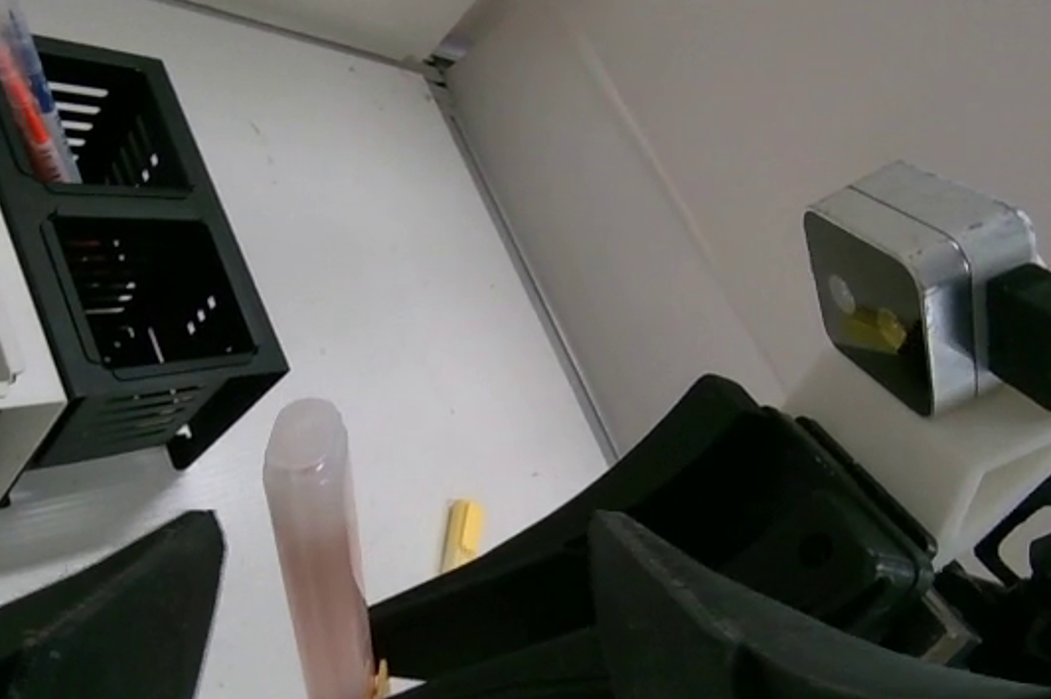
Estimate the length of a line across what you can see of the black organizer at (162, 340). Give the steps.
Actual size ≈ 22.1 cm
Opposite edges: (79, 46), (170, 457)
Apparent size = sqrt((170 - 79)^2 + (457 - 46)^2) = 421 px
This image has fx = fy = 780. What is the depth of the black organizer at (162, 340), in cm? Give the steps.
Distance from the camera = focal length * actual size / apparent size = 780 * 22.1 / 421 = 40.9 cm
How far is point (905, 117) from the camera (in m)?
0.609
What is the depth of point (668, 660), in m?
0.101
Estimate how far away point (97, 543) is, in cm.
41.4
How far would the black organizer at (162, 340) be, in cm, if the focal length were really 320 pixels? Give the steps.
Distance from the camera = focal length * actual size / apparent size = 320 * 22.1 / 421 = 16.8 cm
